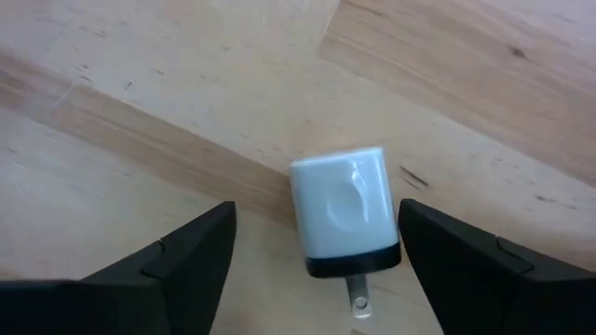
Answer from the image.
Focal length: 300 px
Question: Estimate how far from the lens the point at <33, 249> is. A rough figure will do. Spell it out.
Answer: Eleven centimetres.

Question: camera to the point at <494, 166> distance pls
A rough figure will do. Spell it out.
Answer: Twelve centimetres.

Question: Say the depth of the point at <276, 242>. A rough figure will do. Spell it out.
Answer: Twelve centimetres.

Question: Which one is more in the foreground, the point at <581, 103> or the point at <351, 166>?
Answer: The point at <351, 166>.

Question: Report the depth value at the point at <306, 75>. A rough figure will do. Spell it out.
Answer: Eleven centimetres.

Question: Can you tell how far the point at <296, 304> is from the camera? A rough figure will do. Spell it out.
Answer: Twelve centimetres.

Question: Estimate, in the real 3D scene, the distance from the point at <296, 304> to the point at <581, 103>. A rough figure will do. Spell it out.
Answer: Thirteen centimetres.

